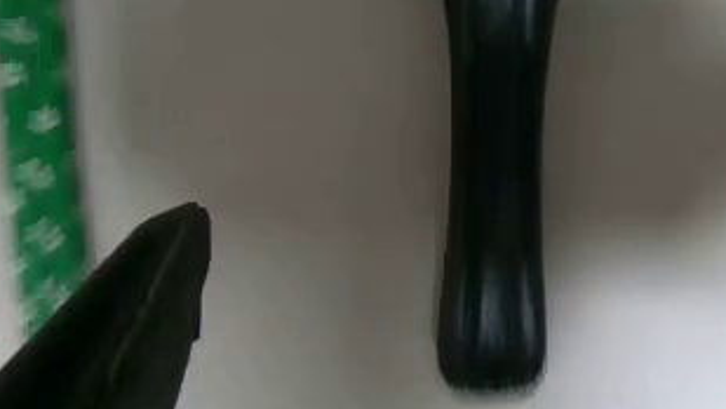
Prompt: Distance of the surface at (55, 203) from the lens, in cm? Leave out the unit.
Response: 16.0

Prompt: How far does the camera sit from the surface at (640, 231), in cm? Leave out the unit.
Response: 15.4

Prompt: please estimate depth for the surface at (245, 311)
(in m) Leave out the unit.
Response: 0.166

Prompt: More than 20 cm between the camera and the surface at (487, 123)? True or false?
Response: False

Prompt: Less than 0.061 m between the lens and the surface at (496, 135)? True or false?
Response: False

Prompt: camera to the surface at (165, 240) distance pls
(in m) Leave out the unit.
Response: 0.111

